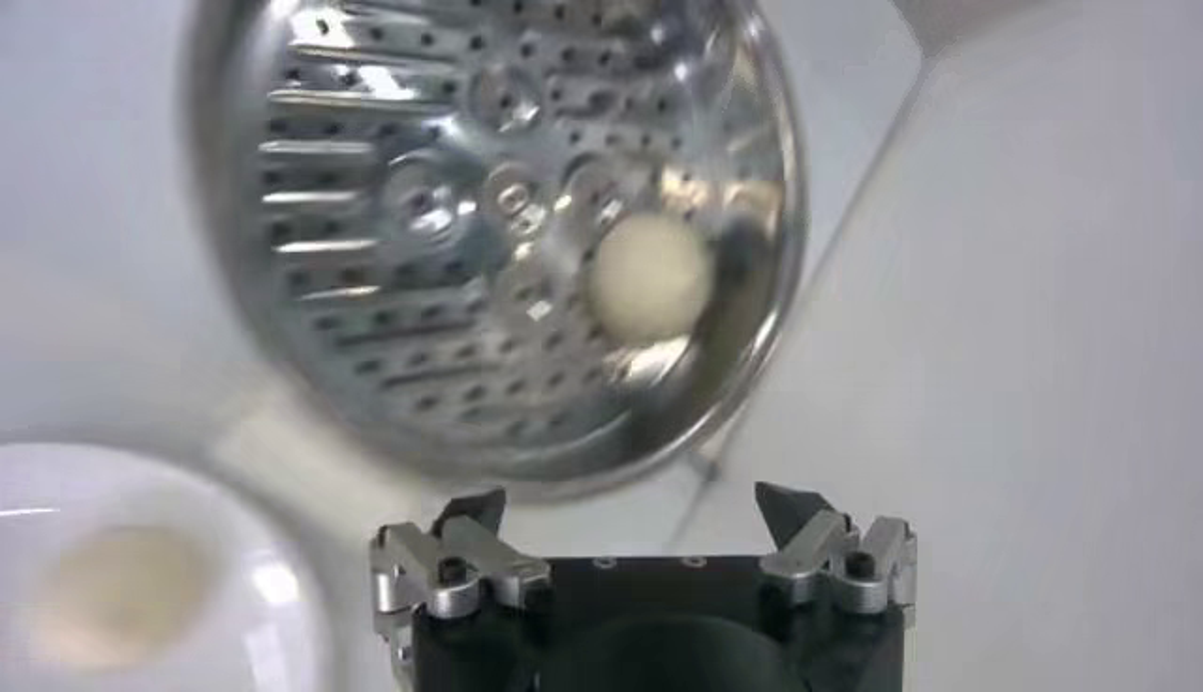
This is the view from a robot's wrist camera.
1. What would you say the width of the baozi located at 653,269 is? Answer in inches. Spell it out.
Three inches.
2. Find the depth of the steamer located at 378,226. Answer in inches. Spell it out.
Twelve inches.
